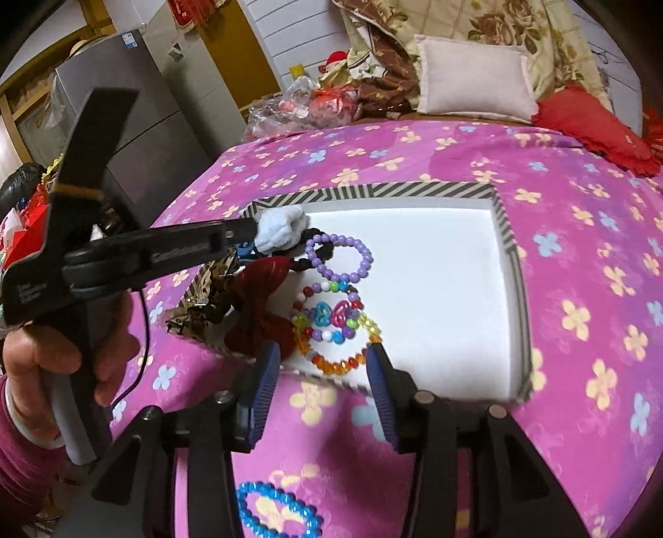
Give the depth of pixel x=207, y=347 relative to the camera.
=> 0.206 m, roughly.
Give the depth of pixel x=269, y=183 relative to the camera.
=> 0.490 m, roughly.
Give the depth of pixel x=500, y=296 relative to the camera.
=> 0.175 m, roughly.
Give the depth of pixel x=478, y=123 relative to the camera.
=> 0.407 m, roughly.
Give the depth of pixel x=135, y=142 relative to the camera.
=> 0.873 m, roughly.
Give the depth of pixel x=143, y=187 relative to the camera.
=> 0.987 m, roughly.
